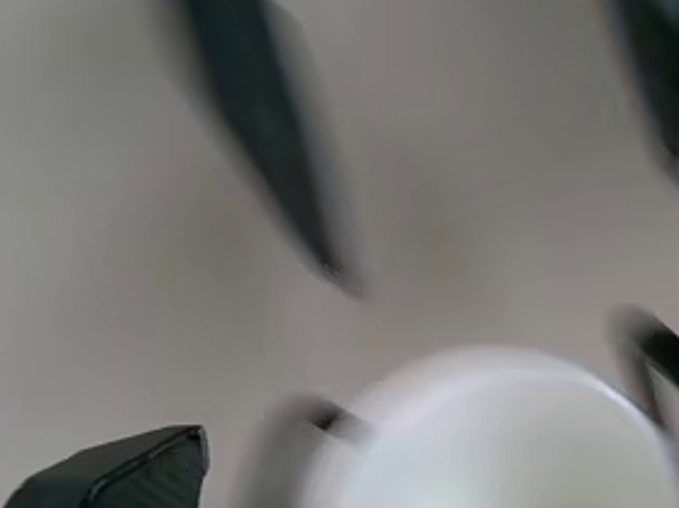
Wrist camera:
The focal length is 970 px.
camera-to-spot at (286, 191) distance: 164 millimeters.
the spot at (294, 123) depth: 167 millimeters.
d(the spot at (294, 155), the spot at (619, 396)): 83 millimeters.
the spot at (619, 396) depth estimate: 192 millimeters.
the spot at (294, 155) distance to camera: 164 millimeters.
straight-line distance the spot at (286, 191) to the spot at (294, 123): 12 millimeters.
